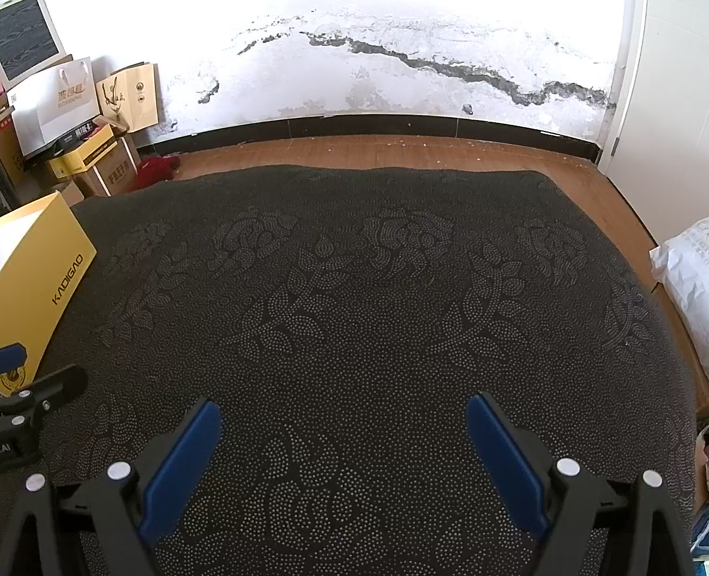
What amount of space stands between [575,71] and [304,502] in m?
1.807

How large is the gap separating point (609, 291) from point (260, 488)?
1.173 feet

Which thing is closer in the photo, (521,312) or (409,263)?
(521,312)

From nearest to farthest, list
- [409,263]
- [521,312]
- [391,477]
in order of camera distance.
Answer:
[391,477] → [521,312] → [409,263]

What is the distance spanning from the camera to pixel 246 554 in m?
0.151

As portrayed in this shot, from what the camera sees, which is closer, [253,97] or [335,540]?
[335,540]

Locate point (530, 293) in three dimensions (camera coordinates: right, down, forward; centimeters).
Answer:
(15.9, 0.3, 27.3)

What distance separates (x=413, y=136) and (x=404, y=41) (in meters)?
0.470

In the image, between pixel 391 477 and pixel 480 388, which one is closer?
pixel 391 477

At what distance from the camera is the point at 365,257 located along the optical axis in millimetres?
308

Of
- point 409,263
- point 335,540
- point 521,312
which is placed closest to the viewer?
point 335,540

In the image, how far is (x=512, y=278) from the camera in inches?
11.25

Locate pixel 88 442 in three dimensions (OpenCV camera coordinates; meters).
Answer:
(-0.226, 0.127, 0.193)

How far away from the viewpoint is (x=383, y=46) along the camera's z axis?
1145 millimetres

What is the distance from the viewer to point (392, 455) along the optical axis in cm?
19.4

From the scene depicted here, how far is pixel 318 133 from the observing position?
4.847 ft

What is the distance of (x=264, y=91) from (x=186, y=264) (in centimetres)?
135.8

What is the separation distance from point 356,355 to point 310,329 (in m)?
0.044

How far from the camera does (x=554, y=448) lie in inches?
7.22

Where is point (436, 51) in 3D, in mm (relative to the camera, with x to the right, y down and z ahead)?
(354, -1021, 1139)

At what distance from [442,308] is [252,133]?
5.102 ft

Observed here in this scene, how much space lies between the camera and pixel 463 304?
269 mm

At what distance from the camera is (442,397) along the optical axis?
21.8cm
